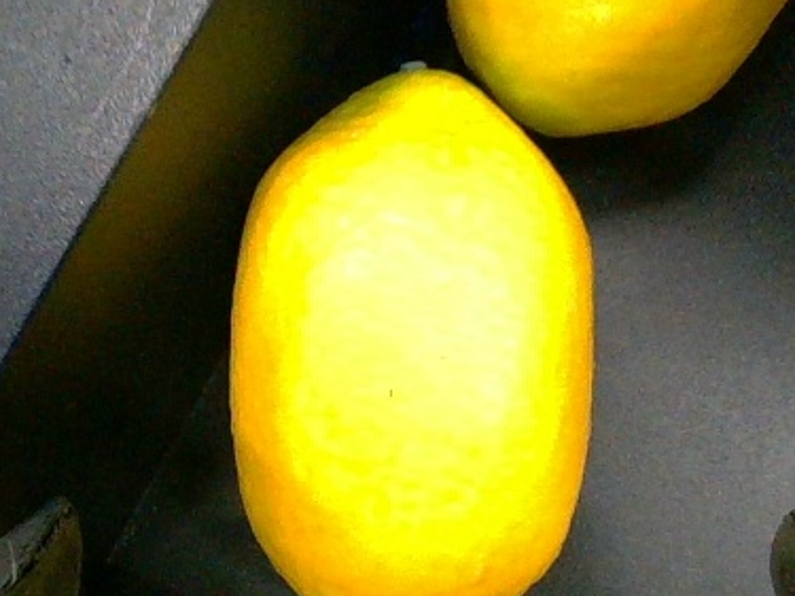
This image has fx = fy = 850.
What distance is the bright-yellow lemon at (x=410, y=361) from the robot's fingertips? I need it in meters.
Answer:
I'd put it at 0.021m.
